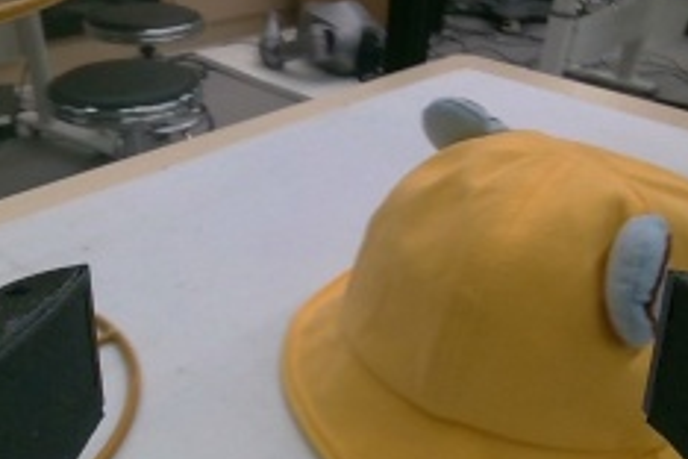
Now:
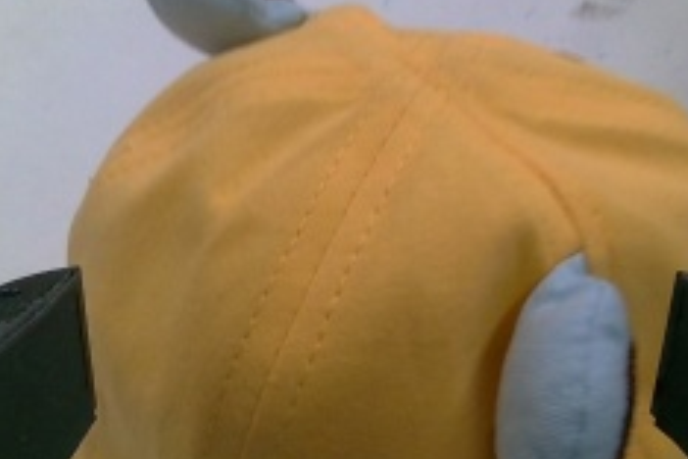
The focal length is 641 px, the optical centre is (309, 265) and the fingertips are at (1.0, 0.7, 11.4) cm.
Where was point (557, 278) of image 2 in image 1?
[635, 219]
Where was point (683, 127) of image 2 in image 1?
out of view
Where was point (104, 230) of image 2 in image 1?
[405, 202]
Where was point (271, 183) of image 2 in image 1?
[502, 176]
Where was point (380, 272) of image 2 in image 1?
[553, 208]
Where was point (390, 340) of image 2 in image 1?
[557, 241]
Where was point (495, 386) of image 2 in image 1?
[606, 258]
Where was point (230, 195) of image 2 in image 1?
[482, 180]
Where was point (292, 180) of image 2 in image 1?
[512, 176]
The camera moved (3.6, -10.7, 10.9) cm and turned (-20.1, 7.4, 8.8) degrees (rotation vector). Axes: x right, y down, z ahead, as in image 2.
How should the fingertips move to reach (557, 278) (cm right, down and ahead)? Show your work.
Same point in image 1: (635, 219)
Lens distortion: small
Without the rotation = (635, 219) rotated by (20.1, -7.4, -8.8) degrees = (535, -60)
Disparity in y = -60 - 278 = -338 px
Pixels from centre = -60 - 265 = -325 px
Depth = (focal length × move down - pixels from centre × move ahead) / disparity = (641 × (-10.7) - (-325) × 10.9) / (-338) = (-6858.7 - (-3542.5)) / (-338) = -3316.2 / (-338) = 9.8 cm
Right of the camera = (x - centre x) × depth / focal length = (557 - 309) × 9.8 / 641 = 3.8 cm
Down from the camera = (y - centre y) × depth / focal length = (278 - 265) × 9.8 / 641 = 0.2 cm
From the fingertips = (right, down, depth) - fingertips = (3.8, 0.2, 9.8) - (1.0, 0.7, 11.4) = (2.8, -0.5, -1.6) cm
Would closing now pinch that exact spot? maybe
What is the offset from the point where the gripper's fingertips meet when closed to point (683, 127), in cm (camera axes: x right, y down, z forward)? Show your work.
Same point in image 1: out of view, so can't triangulate
Depth by eye ≈ 10.8 cm
Right of the camera = (x - centre x) × depth / focal length = (683 - 309) × 10.8 / 641 = 6.3 cm
Down from the camera = (y - centre y) × depth / focal length = (127 - 265) × 10.8 / 641 = -2.3 cm
From the fingertips = (right, down, depth) - fingertips = (6.3, -2.3, 10.8) - (1.0, 0.7, 11.4) = (5.3, -3.0, -0.6) cm
Would closing now pinch that exact spot? no
